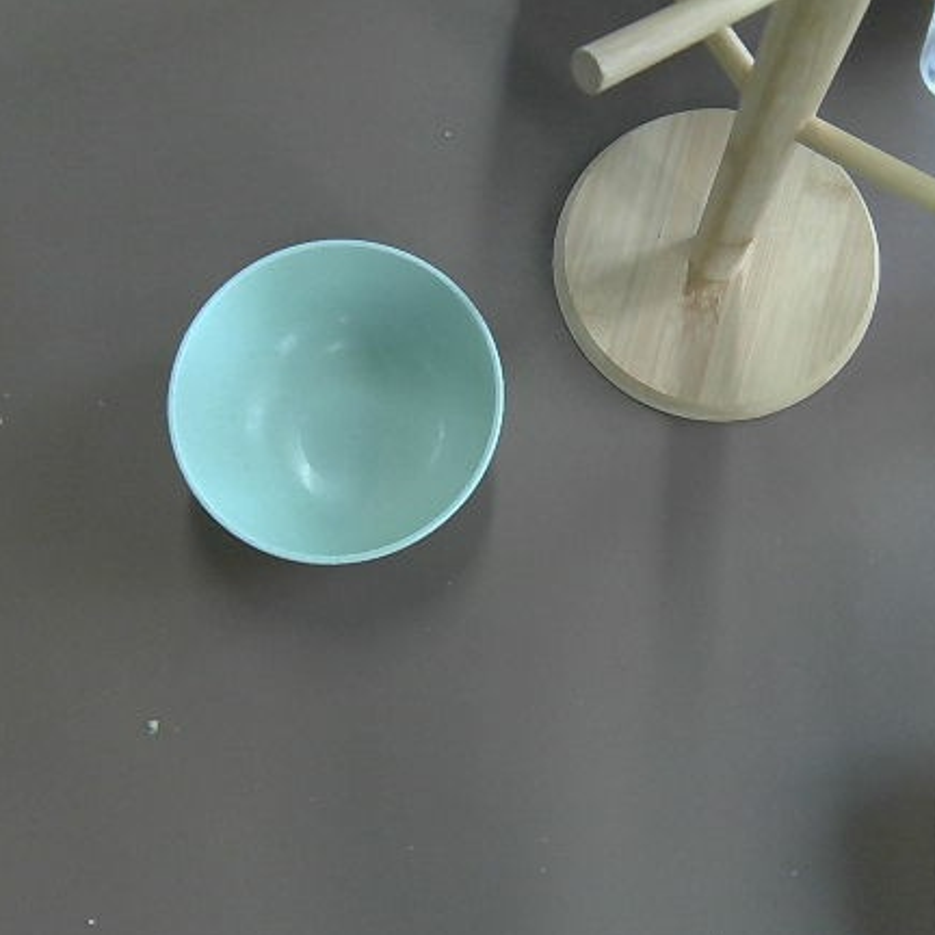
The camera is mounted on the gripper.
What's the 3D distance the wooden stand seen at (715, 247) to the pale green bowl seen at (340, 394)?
175 mm
